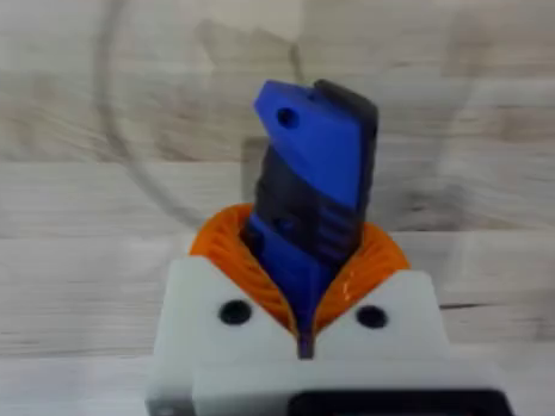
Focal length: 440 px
Q: Can you tell me which is farther away, the point at 18,136 or the point at 479,323?
A: the point at 479,323
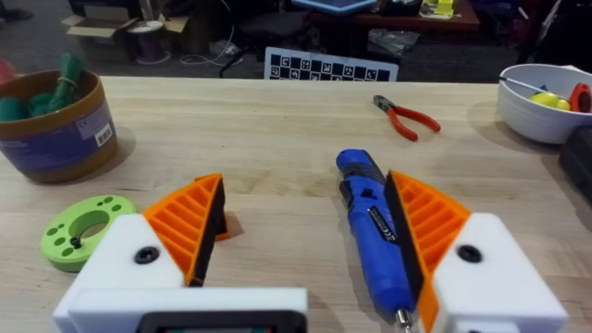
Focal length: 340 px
Q: Can you tell me which is farther away, the point at 36,75 or the point at 235,64?
A: the point at 235,64
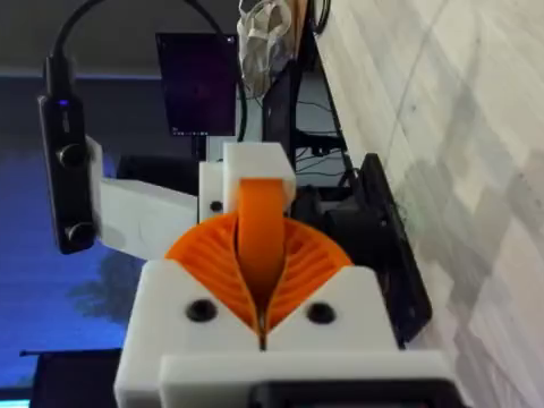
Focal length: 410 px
Q: Can you tell me which is farther away, the point at 67,296 or the point at 253,74?
A: the point at 67,296
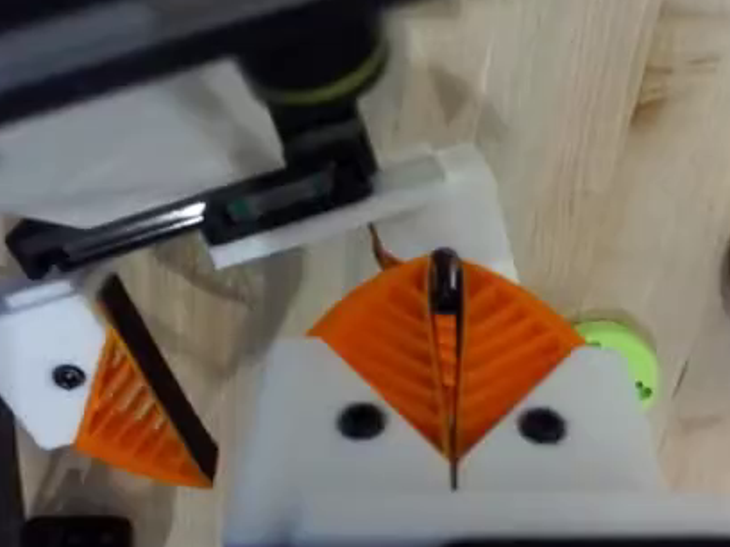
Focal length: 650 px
Q: Can you tell me which is farther away, the point at 709,456 or the point at 473,74?
A: the point at 709,456
